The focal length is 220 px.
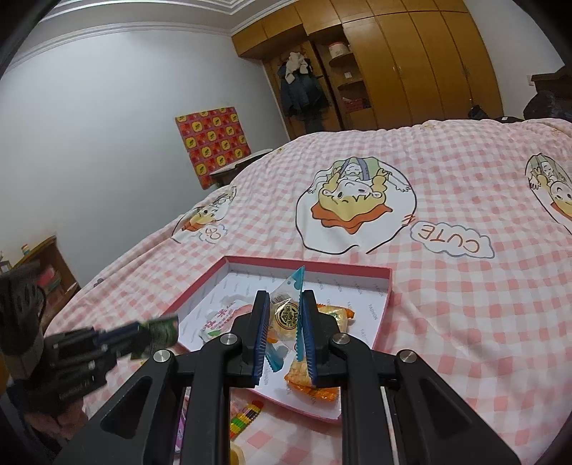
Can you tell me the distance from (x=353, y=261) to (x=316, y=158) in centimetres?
41.5

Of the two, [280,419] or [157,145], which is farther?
[157,145]

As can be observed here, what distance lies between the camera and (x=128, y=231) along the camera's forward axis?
139.3cm

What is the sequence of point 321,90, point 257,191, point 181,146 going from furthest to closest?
1. point 321,90
2. point 181,146
3. point 257,191

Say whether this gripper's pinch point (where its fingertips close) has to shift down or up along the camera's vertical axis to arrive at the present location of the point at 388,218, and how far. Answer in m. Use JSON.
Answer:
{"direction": "up", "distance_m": 0.074}

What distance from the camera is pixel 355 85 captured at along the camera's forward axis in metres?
2.227

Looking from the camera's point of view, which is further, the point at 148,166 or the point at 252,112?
the point at 252,112

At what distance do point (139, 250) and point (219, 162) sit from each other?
1.773m

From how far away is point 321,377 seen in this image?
62 mm

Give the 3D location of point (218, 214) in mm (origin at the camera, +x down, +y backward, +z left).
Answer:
(-84, -678, 215)

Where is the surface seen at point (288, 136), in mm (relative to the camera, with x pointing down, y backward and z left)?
(-1661, -3255, -32)

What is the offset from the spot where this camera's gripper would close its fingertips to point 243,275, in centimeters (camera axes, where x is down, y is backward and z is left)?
(2.3, -23.4, 7.2)

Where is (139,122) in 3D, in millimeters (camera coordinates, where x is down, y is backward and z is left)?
(-1003, -1367, 1249)

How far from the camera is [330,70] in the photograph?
90.45 inches

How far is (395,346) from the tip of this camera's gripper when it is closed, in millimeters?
122

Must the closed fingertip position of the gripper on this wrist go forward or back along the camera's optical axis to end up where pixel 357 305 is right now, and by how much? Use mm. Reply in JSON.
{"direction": "forward", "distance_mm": 105}

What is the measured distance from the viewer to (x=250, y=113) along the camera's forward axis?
2.520 m

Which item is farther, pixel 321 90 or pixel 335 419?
pixel 321 90

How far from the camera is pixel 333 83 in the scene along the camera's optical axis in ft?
7.851

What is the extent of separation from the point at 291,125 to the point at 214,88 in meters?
1.440

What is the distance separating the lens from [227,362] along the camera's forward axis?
0.223 feet

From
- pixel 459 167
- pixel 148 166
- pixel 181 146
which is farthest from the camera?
pixel 181 146

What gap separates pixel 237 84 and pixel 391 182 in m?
2.772

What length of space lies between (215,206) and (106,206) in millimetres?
1153

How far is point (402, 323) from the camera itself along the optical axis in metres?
0.186

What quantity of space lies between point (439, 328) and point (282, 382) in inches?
6.26

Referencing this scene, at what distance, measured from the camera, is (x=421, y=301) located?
0.197 metres
